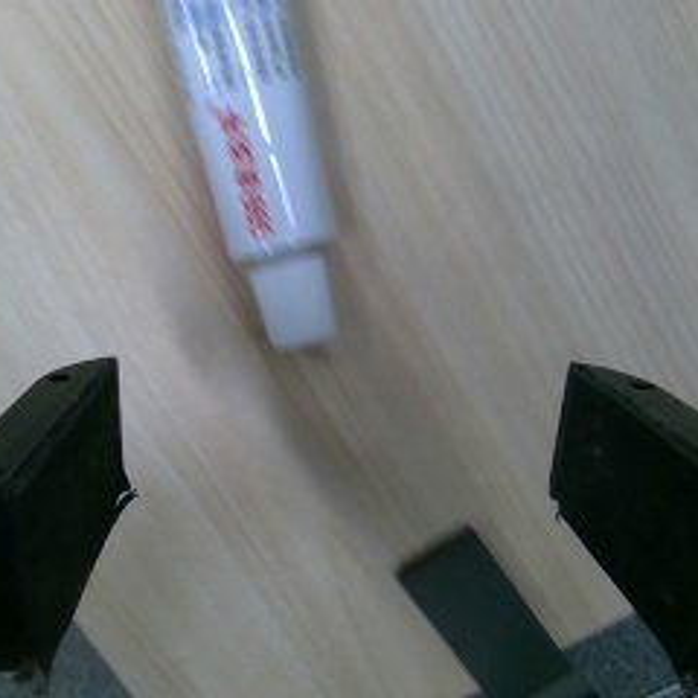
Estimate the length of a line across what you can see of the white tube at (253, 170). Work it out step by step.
Real size ≈ 2.0 cm
Edge pixels: (211, 179), (317, 157)
Size in the image = √((317 − 211)² + (179 − 157)²) = 108 px
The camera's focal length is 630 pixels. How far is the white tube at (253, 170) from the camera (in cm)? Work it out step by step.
Distance from the camera = focal length × real size / size in the image = 630 × 2.0 / 108 = 11.7 cm
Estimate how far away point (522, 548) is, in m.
0.149
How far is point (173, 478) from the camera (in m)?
0.146
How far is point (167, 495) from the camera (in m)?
0.146
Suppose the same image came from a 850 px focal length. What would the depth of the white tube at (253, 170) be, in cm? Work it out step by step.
Distance from the camera = focal length × real size / size in the image = 850 × 2.0 / 108 = 15.7 cm
